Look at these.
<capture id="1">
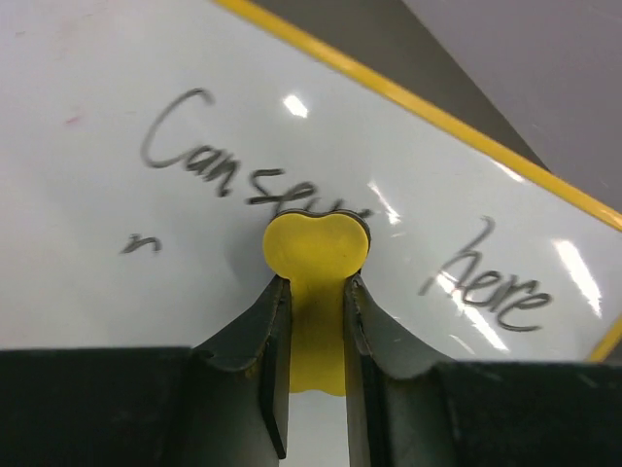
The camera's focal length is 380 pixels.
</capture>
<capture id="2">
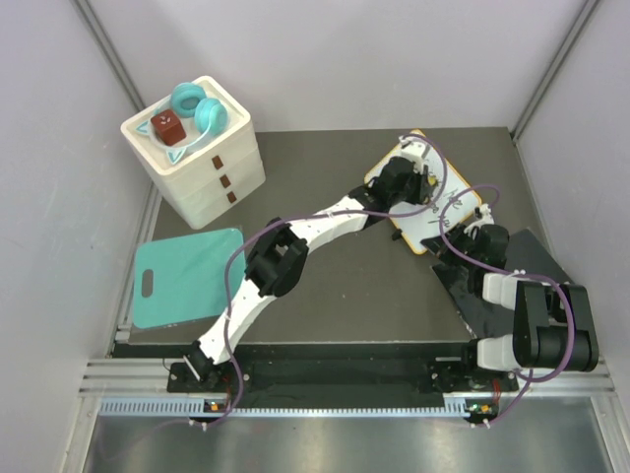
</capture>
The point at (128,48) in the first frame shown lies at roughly 12.7 cm from the camera.
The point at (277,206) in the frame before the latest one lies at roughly 14.9 cm from the camera.
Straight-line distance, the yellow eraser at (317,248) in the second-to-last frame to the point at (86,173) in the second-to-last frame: 8.6 cm.
